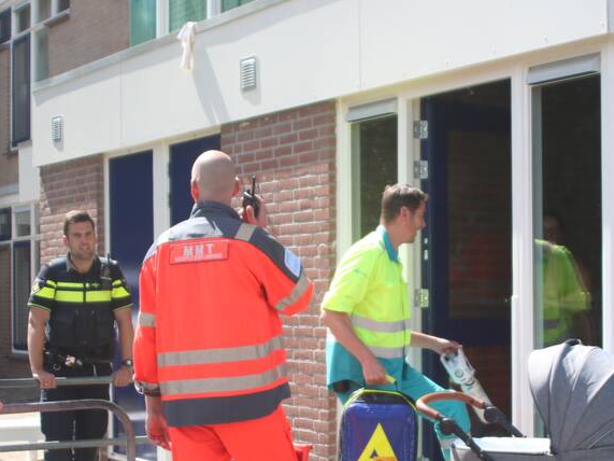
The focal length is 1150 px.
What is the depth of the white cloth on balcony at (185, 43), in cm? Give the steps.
Edges: (188, 21), (185, 70)
Actual size ~ 36.5 cm
Apparent size = sqrt((188 - 185)**2 + (70 - 21)**2) = 49 px
Distance from the camera = focal length * actual size / apparent size = 1150 * 36.5 / 49 = 856.6 cm
